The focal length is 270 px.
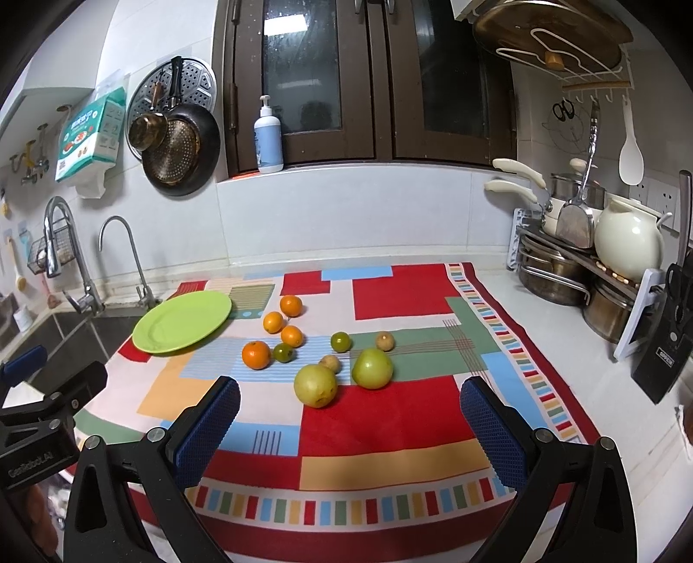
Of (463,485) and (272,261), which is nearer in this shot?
(463,485)

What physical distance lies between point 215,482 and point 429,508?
201 mm

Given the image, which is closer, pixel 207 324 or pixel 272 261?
pixel 207 324

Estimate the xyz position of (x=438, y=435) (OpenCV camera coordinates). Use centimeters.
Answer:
(9.1, 14.1, 23.9)

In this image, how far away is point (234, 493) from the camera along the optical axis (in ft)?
0.600

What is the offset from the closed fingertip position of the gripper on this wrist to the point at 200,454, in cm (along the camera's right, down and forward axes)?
(-5.1, 1.6, -6.1)

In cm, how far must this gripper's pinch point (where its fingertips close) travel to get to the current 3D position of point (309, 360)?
24.1

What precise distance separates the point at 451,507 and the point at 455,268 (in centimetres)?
50.2

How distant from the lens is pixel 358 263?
23.52 inches

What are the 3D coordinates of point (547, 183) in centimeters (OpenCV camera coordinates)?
(49.6, -28.8, 49.0)

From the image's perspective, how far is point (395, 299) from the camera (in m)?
0.493

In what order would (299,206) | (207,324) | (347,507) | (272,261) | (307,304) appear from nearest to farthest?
(347,507)
(207,324)
(307,304)
(299,206)
(272,261)

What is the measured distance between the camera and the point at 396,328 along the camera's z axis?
0.415 meters

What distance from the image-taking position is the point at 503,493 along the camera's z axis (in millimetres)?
165

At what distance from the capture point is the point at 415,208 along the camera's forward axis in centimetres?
56.0

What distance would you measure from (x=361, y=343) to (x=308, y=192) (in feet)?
1.128

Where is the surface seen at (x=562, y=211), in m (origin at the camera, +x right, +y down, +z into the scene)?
(0.423, -0.173, 0.385)

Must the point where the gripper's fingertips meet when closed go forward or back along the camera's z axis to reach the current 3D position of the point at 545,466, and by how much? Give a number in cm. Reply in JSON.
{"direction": "back", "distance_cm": 8.1}

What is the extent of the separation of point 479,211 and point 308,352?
50.3 centimetres

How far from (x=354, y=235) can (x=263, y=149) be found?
0.930ft

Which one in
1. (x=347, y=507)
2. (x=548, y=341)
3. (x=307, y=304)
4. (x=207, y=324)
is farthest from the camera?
(x=307, y=304)

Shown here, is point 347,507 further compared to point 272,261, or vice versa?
point 272,261

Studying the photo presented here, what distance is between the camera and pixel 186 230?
1.822 ft

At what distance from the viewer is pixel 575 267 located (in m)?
0.394

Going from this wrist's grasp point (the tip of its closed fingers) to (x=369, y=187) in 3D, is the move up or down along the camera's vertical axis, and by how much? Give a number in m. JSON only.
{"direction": "up", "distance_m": 0.274}

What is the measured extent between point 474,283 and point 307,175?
0.428 meters

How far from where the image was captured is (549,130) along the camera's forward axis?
1.416ft
